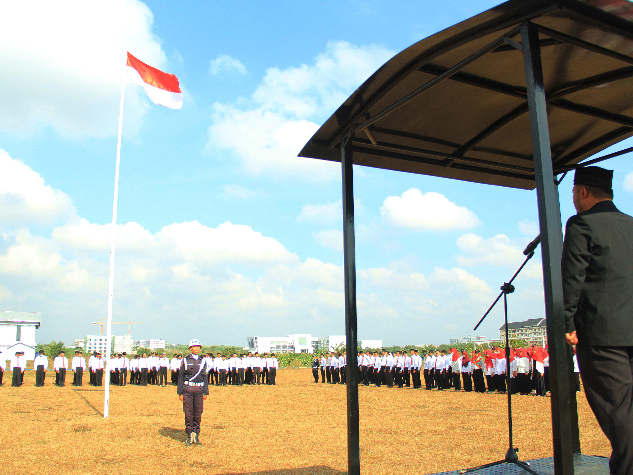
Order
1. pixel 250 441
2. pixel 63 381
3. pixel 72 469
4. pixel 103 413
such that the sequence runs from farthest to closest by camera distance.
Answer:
pixel 63 381 → pixel 103 413 → pixel 250 441 → pixel 72 469

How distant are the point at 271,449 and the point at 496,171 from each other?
19.8 feet

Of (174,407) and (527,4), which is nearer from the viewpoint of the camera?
(527,4)

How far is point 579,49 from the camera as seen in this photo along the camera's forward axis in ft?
11.3

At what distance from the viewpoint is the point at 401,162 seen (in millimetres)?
5302

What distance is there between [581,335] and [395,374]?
22.6 meters

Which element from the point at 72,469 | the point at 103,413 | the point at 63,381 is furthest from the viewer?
the point at 63,381

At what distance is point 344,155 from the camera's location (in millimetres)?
4532

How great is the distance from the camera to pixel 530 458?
6.72 m

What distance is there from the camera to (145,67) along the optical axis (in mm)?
12796

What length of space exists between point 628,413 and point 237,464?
5879 millimetres

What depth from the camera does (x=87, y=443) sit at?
9.06m

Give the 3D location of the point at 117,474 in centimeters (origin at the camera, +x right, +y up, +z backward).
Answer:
(-293, -348, -674)

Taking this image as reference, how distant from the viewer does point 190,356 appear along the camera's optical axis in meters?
9.29

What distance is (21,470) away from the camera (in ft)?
23.2

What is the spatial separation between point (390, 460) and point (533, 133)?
5801 mm

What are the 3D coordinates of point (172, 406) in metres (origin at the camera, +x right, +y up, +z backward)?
(-4.91, -5.76, -15.69)

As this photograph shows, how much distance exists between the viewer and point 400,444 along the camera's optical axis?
8.33 meters

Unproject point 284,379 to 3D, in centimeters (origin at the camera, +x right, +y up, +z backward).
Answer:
(-236, -1052, -3439)

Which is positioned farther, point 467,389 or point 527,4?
point 467,389

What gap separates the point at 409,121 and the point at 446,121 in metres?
0.37

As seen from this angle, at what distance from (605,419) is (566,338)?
1.49ft

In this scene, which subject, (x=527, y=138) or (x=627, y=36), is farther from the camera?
(x=527, y=138)
